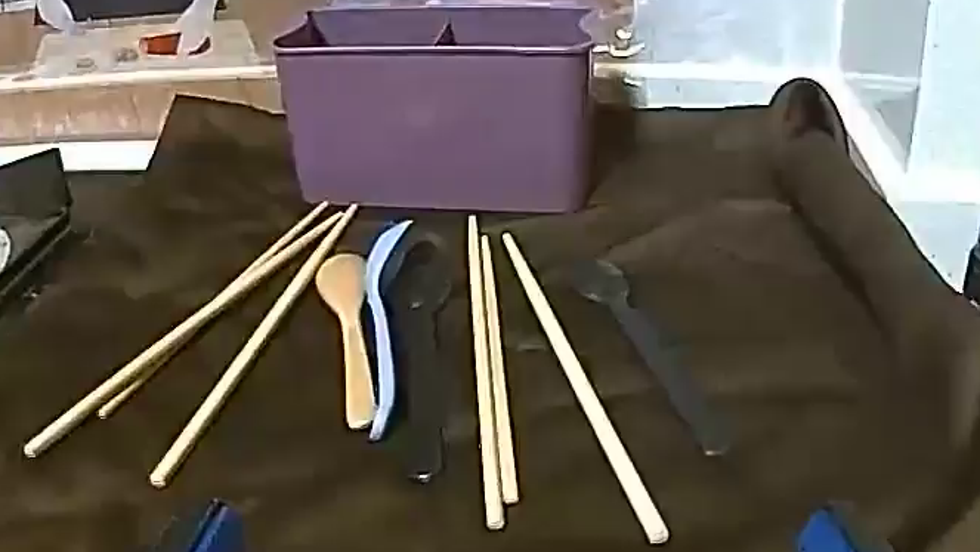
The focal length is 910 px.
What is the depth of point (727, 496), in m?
0.326
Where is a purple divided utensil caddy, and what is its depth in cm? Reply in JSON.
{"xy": [464, 104], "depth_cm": 51.1}
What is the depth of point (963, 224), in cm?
45.2
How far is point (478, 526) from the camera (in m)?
0.318
